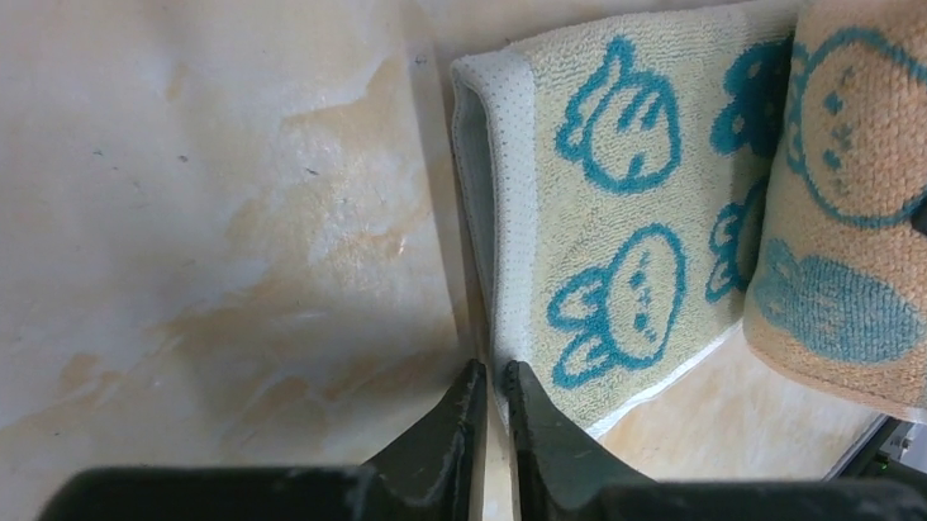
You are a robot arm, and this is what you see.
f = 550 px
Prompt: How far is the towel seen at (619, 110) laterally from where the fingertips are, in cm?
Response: The arm's lateral step to align the jaws with the towel seen at (619, 110) is 3.3 cm to the right.

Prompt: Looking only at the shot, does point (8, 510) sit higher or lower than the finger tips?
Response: In the shot, point (8, 510) appears lower than the finger tips.

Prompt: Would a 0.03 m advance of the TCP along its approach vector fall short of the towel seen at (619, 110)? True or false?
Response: true

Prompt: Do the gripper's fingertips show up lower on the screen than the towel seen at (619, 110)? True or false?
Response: True.

